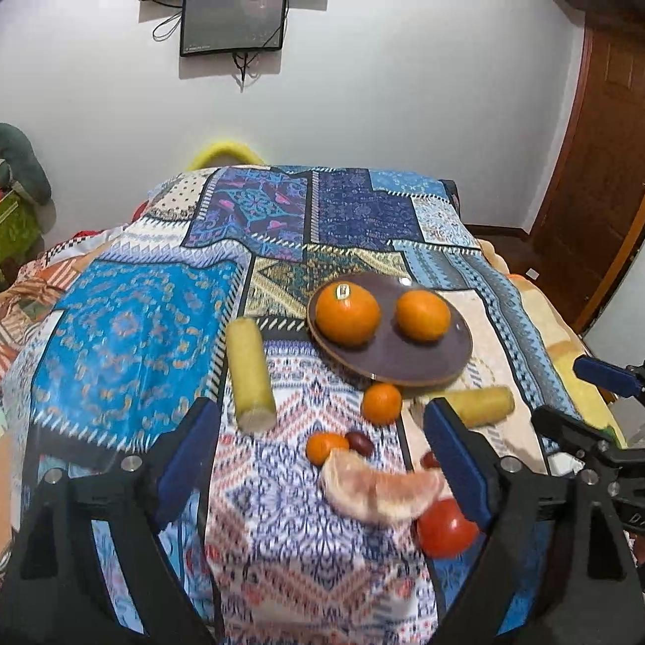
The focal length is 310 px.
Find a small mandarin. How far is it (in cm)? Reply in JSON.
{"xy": [381, 403], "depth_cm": 25.3}
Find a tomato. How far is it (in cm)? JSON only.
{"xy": [446, 530], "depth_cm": 15.9}
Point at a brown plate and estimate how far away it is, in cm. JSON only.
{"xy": [421, 367], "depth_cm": 30.0}
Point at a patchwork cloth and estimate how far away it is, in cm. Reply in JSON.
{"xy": [138, 328], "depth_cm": 27.4}
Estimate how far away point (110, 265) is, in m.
0.34
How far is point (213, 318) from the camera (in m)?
0.31
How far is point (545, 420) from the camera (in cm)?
12.6
